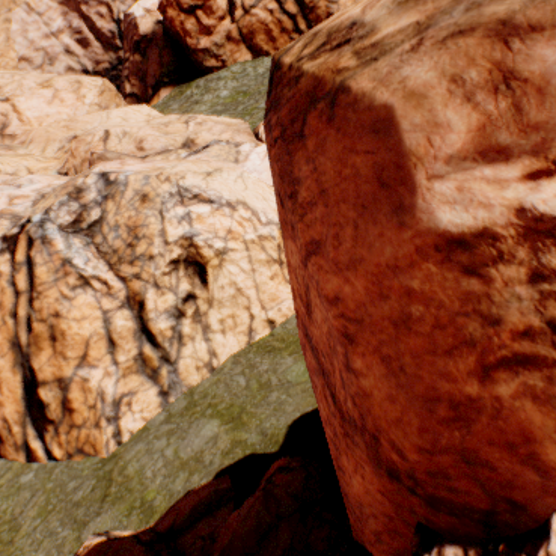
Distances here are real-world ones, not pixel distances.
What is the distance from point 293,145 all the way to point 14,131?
5173 centimetres

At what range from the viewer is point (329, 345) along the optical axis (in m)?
3.02

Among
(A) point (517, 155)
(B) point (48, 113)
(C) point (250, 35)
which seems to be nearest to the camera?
(A) point (517, 155)

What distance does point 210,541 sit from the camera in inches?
420

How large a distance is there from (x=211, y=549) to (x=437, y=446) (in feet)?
31.4

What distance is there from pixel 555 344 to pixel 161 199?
53.0ft

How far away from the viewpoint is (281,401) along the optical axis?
1431cm

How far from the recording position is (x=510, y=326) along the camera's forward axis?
76.2 inches

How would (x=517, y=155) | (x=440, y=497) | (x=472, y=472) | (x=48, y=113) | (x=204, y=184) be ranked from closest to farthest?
(x=517, y=155)
(x=472, y=472)
(x=440, y=497)
(x=204, y=184)
(x=48, y=113)

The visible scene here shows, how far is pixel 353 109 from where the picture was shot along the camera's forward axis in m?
2.26

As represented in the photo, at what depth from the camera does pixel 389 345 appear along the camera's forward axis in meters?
2.30

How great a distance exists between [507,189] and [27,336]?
1750cm

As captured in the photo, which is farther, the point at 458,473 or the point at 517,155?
the point at 458,473

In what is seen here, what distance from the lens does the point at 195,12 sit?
2048 inches

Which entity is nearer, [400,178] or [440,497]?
[400,178]

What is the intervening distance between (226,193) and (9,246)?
804 cm

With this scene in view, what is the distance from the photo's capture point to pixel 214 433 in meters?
14.3

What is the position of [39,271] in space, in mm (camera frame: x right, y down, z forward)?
(-8099, -306, 16329)

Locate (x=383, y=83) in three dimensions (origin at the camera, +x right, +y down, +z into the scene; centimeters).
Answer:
(48, -89, 209)

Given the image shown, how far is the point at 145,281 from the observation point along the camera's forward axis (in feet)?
52.7

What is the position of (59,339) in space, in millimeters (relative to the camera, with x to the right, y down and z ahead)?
(-7159, 1891, 16093)

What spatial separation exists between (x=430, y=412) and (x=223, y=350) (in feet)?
49.5

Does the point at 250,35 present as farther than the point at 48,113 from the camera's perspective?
Yes
